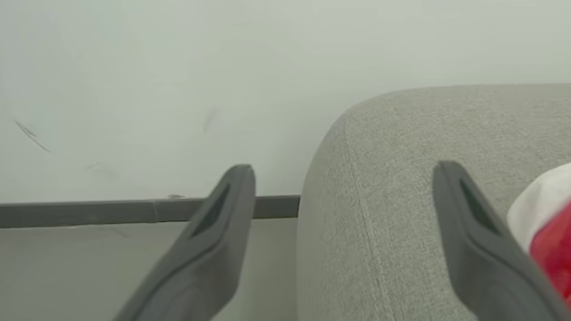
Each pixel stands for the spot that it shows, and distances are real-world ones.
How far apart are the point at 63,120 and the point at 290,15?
14.81 inches

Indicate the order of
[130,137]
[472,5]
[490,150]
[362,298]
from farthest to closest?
[130,137] → [472,5] → [490,150] → [362,298]

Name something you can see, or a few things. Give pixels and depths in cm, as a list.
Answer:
- seat (393,271): 23.7 cm

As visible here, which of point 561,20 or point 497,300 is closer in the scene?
point 497,300

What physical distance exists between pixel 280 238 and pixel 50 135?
39.8cm

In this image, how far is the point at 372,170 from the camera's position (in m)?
0.31

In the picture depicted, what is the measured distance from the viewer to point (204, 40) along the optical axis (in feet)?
2.14

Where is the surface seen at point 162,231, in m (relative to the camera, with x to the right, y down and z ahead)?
(-0.212, 0.124, 0.793)

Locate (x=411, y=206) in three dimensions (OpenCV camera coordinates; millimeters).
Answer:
(77, 28, 266)

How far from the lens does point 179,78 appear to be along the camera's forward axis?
0.68 m

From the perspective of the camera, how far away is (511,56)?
652 mm

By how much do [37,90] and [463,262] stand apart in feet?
2.40

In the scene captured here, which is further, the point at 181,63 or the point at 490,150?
the point at 181,63

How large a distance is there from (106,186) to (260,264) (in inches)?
11.47

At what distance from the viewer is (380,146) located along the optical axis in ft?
1.09

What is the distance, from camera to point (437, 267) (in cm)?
22.4

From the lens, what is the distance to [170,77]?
0.68m

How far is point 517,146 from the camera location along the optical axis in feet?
0.96
